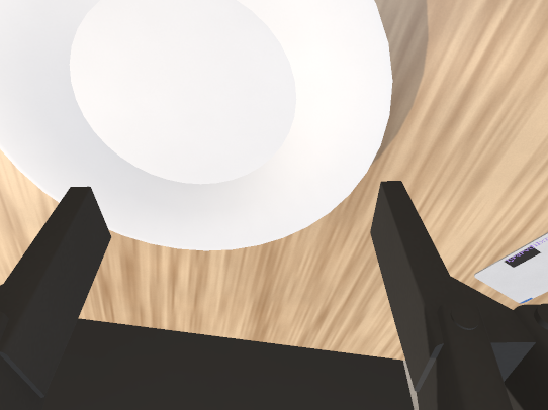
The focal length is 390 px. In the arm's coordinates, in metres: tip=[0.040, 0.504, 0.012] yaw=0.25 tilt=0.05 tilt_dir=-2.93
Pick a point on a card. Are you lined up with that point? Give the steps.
Card: at (545, 261)
Spot straight below the gripper: (258, 76)
Offset right in the picture ≈ 0.179 m
Offset up in the picture ≈ -0.127 m
Picture right, in the arm's axes = (cos(yaw), sin(yaw)) = (cos(0.25), sin(0.25)) = (0.969, 0.247)
Picture up, in the arm's axes = (-sin(yaw), cos(yaw)) = (-0.247, 0.969)
Move = offset right × picture right + offset up × picture up = 0.179 × (0.969, 0.247) + (-0.127) × (-0.247, 0.969) = (0.205, -0.079) m
Goal = tip + move = (0.040, 0.504) + (0.205, -0.079) = (0.245, 0.425) m
Distance to move = √(0.205² + (-0.079)²) = 0.220 m
Lined up (within 0.02 m)? 0.220 ≥ 0.02, so no
